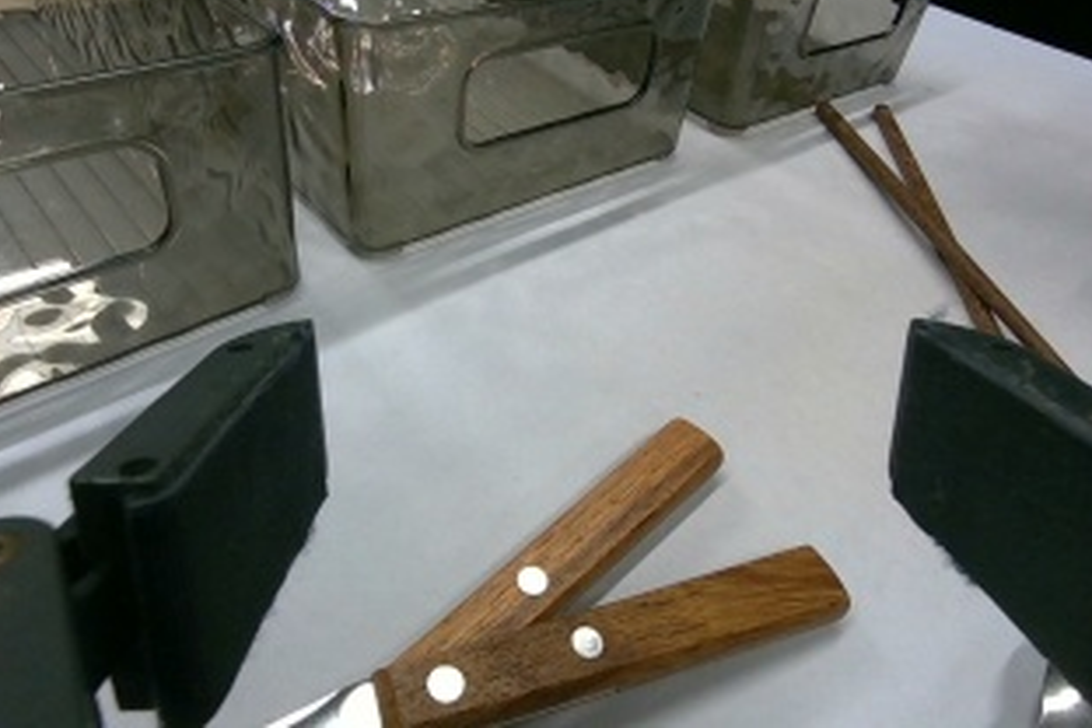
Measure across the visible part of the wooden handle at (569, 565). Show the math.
Actual size ≈ 1.4 cm
Edge pixels: (542, 535), (586, 585)
Apparent size = √((586 − 542)² + (585 − 535)²) = 67 px
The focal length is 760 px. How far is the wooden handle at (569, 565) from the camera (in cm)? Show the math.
Distance from the camera = focal length × actual size ÷ apparent size = 760 × 1.4 ÷ 67 = 15.9 cm
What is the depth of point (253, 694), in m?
0.139
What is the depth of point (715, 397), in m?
0.212
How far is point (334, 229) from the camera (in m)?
0.247
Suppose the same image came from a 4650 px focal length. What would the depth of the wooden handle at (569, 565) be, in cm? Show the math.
Distance from the camera = focal length × actual size ÷ apparent size = 4650 × 1.4 ÷ 67 = 97.2 cm
